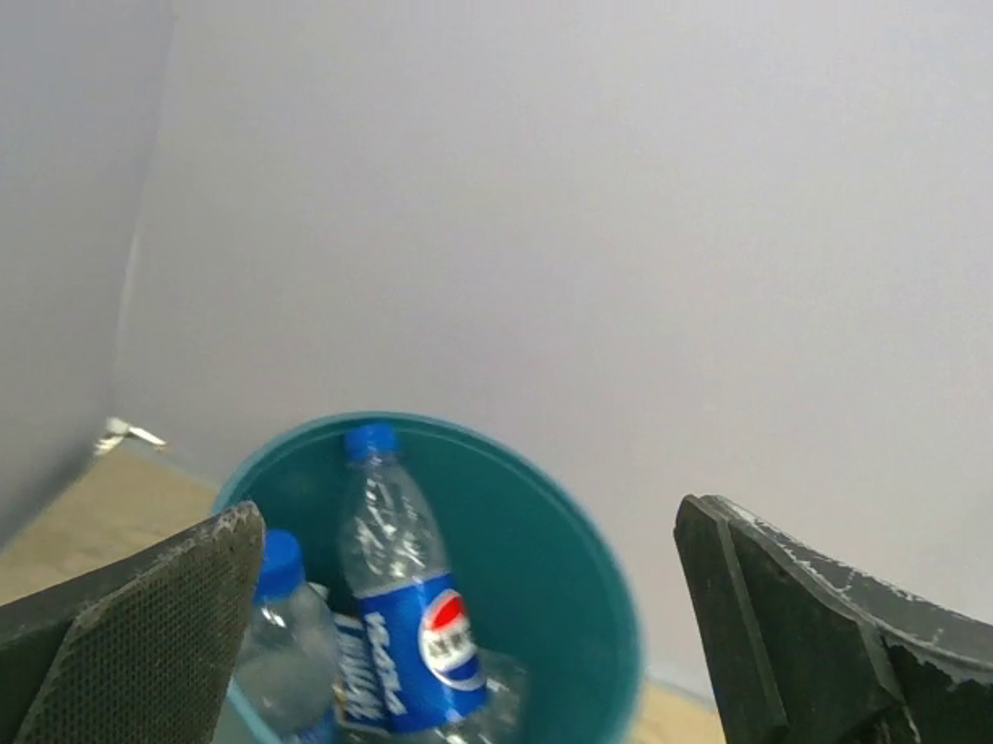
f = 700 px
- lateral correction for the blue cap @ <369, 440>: Left
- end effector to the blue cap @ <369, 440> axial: 18 centimeters
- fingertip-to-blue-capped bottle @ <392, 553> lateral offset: 6 centimeters left
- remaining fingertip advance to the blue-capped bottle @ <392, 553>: 11 centimeters
